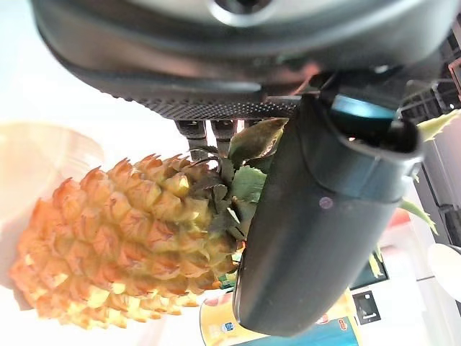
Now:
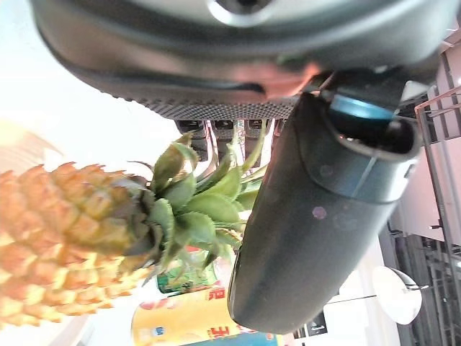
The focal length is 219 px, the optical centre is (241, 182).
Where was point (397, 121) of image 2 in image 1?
on the gripper
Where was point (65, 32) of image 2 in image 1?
on the gripper
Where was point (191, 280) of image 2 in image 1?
hidden
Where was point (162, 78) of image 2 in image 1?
on the gripper
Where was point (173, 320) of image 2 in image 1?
hidden
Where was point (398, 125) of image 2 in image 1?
on the gripper
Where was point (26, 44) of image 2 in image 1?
hidden
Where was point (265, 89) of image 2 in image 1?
on the gripper
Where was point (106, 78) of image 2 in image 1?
on the gripper
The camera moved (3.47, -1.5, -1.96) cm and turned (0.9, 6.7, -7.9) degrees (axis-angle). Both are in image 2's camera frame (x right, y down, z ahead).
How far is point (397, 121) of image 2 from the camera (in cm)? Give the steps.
In image 1: it moves with the camera, so can't triangulate
Depth by eye ≈ 5.5 cm
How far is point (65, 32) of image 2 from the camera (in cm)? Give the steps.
In image 1: it moves with the camera, so can't triangulate
Depth by eye ≈ 4.1 cm
